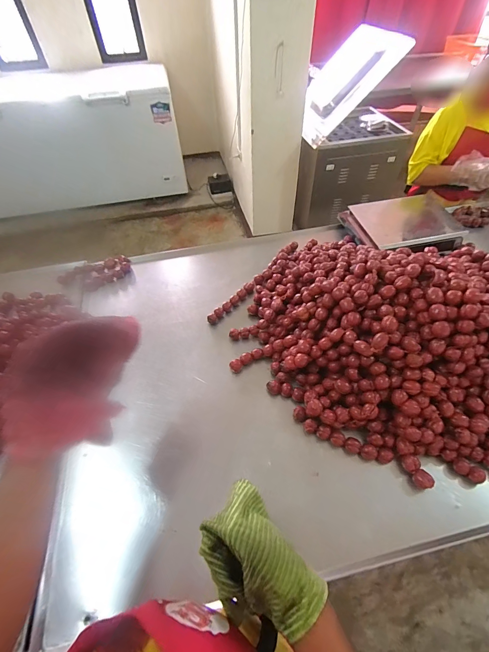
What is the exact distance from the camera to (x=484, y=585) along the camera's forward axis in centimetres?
125.4

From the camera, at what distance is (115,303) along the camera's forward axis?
110.4 cm

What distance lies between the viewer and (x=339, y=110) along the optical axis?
6.090 ft

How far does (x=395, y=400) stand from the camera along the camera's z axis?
2.328 ft

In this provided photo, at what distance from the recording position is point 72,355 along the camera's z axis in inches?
18.84

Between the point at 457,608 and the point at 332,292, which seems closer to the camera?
the point at 332,292

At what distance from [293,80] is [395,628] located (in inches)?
105.14

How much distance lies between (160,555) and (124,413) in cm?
34.4

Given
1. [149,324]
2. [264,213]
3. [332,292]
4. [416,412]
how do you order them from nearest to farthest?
[416,412] → [332,292] → [149,324] → [264,213]

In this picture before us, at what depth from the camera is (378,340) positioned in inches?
28.22

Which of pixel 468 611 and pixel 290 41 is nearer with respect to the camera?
pixel 468 611

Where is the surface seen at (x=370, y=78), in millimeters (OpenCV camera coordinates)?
(713, -1405, 1719)

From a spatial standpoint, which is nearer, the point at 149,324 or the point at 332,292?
the point at 332,292

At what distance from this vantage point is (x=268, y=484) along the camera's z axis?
0.760 m

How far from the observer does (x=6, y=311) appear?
1.092 m

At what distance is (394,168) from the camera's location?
2.138 meters

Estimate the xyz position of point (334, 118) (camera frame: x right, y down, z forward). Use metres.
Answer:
(0.562, -1.293, 1.886)

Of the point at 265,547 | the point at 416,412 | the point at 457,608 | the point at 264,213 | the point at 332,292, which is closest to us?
the point at 265,547

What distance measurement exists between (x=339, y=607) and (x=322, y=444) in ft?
2.992

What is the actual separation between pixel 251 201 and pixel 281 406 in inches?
75.46

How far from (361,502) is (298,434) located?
20.7cm

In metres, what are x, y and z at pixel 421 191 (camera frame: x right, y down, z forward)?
(0.837, -0.637, 1.433)

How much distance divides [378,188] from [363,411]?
208.7cm
